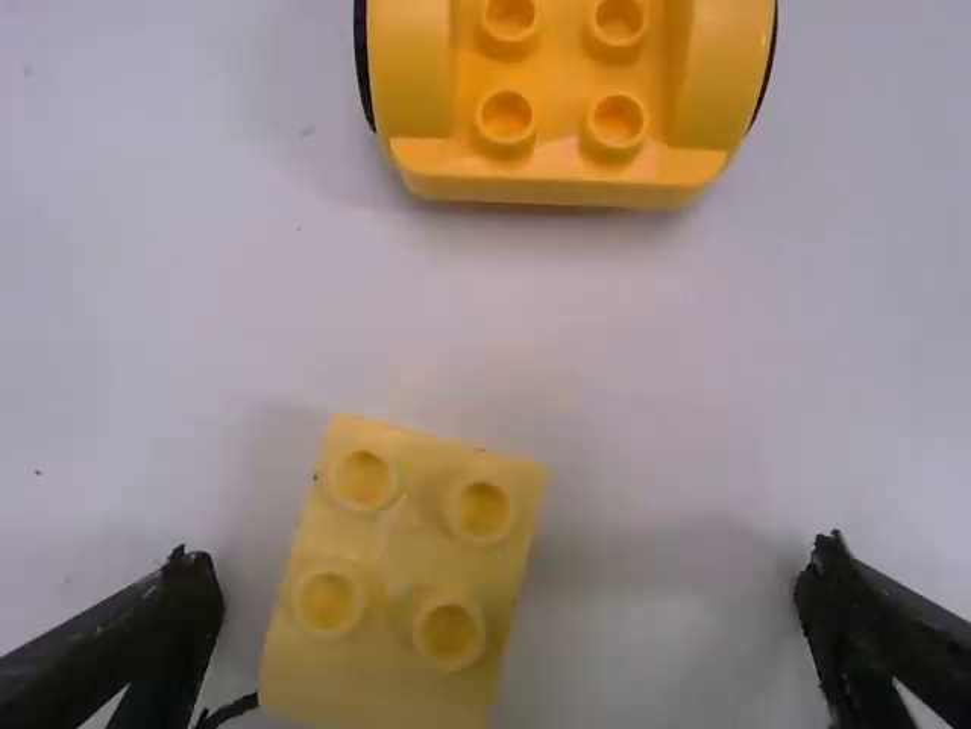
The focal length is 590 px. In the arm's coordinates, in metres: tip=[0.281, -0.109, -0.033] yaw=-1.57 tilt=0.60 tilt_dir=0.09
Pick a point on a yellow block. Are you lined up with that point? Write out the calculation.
Yellow block: at (411, 579)
Going straight down, the gripper lands at: (501, 585)
Gap right in the picture ~ -0.011 m
Gap up in the picture ~ 0.004 m
Picture right, in the arm's axes = (cos(yaw), sin(yaw)) = (cos(-1.57), sin(-1.57)) = (0.001, -1.000)
Picture up, in the arm's axes = (-sin(yaw), cos(yaw)) = (1.000, 0.001)
Move = gap right * picture right + gap up * picture up = -0.011 * (0.001, -1.000) + 0.004 * (1.000, 0.001) = (0.004, 0.011) m
Goal = tip + move = (0.281, -0.109) + (0.004, 0.011) = (0.285, -0.098) m
Distance to move = sqrt(0.004**2 + 0.011**2) = 0.012 m
Lined up (within 0.02 m)? 0.012 < 0.02, so yes
